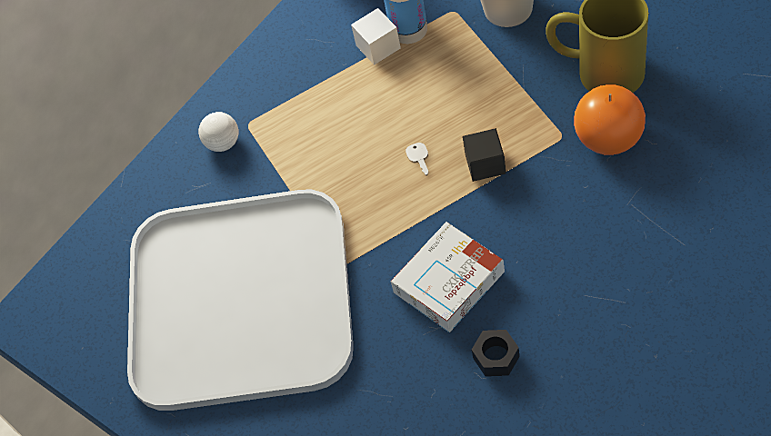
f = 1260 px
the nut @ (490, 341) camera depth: 1.20 metres
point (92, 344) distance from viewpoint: 1.27 metres
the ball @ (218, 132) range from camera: 1.34 metres
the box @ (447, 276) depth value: 1.23 metres
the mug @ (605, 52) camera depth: 1.28 metres
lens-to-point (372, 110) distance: 1.38 metres
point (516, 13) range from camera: 1.39 metres
